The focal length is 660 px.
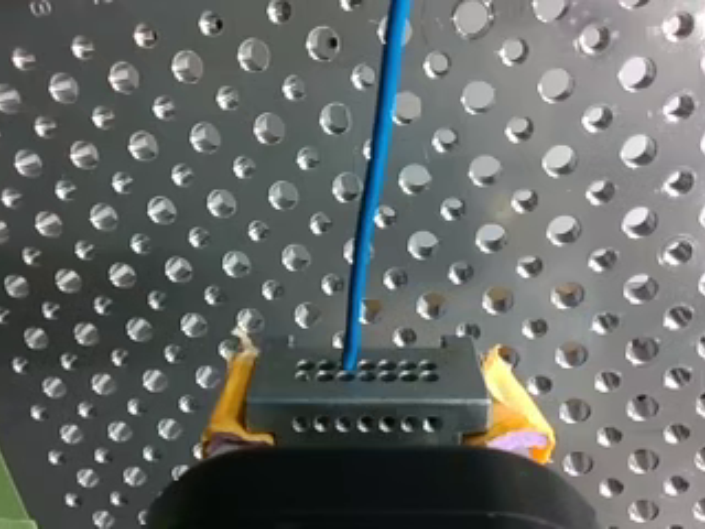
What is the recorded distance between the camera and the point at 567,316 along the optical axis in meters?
0.199

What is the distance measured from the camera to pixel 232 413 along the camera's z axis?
0.348 ft

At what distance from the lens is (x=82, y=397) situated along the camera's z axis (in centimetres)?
24.2

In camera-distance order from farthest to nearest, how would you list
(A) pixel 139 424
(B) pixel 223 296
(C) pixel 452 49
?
(A) pixel 139 424
(B) pixel 223 296
(C) pixel 452 49

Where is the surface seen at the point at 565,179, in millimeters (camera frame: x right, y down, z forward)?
(59, -23, 185)

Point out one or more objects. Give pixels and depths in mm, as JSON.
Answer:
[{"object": "perforated worktop", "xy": [600, 221], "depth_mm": 188}]

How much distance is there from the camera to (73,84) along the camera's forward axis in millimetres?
201

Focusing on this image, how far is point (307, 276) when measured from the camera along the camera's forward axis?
0.209m

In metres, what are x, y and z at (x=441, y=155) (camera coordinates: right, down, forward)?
(0.025, -0.031, 0.188)

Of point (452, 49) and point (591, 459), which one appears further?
point (591, 459)

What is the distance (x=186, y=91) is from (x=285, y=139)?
0.104ft

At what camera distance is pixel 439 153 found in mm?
188

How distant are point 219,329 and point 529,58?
12.7cm

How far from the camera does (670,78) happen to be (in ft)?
0.563

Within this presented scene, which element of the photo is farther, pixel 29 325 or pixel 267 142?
pixel 29 325

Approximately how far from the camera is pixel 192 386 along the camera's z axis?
0.761 ft

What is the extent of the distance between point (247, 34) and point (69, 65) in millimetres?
55

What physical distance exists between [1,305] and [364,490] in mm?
203
